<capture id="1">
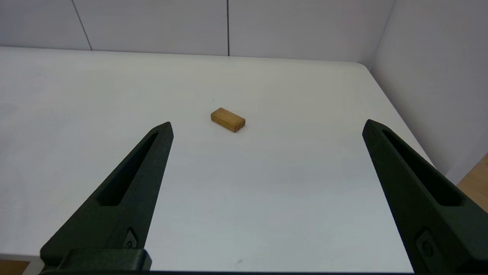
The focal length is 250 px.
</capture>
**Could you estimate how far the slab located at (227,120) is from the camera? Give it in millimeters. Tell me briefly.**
Approximately 435 mm.

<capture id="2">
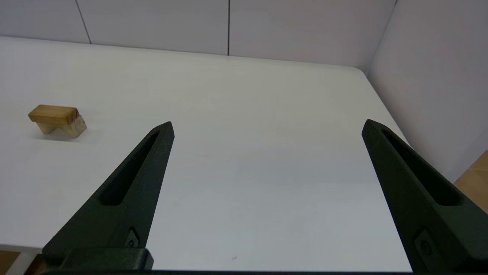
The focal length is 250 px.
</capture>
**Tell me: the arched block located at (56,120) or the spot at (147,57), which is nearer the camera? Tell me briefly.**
Closer: the arched block located at (56,120)

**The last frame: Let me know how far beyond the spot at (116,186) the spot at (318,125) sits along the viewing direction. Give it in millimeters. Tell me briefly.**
Looks like 386 mm.

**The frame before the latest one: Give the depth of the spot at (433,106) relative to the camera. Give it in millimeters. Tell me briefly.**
466 mm or so.

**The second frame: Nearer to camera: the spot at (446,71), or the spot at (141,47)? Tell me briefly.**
The closer one is the spot at (446,71).

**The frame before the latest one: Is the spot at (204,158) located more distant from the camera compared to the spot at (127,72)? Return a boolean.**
False

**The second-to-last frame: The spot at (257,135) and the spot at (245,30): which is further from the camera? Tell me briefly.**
That would be the spot at (245,30).

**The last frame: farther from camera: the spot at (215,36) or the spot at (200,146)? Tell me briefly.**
The spot at (215,36) sits farther back.

